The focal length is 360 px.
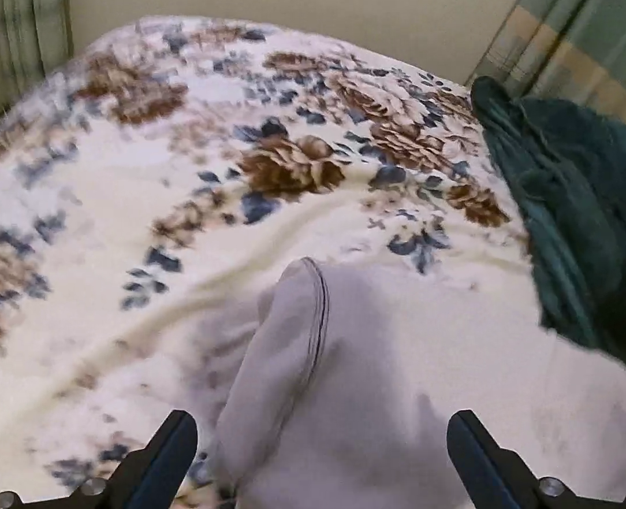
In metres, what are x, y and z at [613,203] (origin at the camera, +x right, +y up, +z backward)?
(0.517, 0.116, -0.449)

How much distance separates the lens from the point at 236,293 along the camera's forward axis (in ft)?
1.127

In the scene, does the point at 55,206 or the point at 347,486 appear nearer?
the point at 347,486

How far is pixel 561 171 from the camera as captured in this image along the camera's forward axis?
514mm

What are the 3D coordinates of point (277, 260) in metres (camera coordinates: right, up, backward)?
(-0.038, -0.007, -0.378)

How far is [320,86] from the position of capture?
2.024 ft

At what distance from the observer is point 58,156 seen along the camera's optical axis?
16.28 inches

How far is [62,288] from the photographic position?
0.303m

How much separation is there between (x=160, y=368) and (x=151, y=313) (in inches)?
2.20

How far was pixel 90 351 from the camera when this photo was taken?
27.3cm

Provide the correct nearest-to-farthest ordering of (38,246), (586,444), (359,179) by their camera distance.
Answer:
(586,444) → (38,246) → (359,179)

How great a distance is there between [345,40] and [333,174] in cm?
75.6

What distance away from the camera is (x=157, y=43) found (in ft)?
2.172

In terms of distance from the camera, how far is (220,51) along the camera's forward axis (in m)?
0.653

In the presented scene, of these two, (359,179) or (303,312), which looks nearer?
(303,312)

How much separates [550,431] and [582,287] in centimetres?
41.0

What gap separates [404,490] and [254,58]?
2.481 feet

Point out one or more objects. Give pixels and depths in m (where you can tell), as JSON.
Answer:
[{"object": "floral bed", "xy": [98, 246], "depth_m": 0.340}, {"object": "pale garment", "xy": [346, 385], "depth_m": 0.120}, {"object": "dark green blanket", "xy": [623, 246]}]
